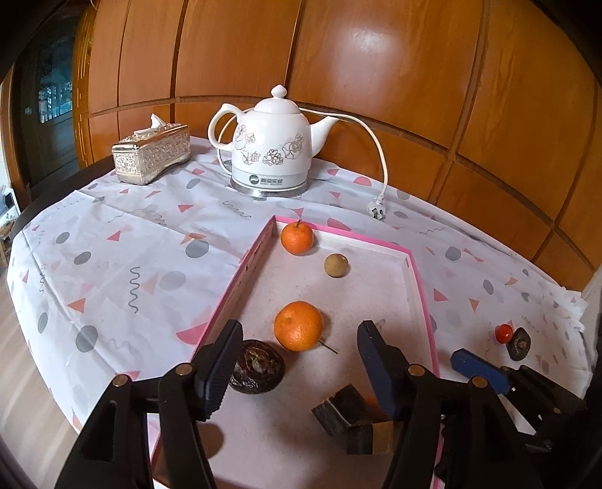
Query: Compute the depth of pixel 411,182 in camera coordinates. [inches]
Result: 17.6 inches
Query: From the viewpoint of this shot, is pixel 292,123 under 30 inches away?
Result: yes
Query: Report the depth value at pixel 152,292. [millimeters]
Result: 205 millimeters
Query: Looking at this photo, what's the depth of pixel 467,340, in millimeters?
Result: 219 millimeters
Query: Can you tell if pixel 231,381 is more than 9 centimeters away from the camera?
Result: yes
